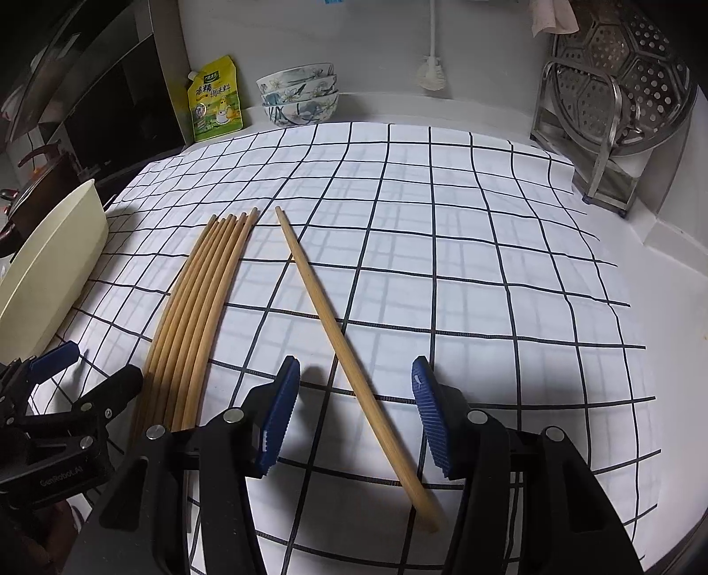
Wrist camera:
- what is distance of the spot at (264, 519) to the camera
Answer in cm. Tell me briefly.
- I'd estimate 8.6cm.
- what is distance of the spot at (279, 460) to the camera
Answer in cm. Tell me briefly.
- I'd estimate 10.3cm.
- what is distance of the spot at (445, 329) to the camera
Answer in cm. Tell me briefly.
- I'd estimate 13.8cm.
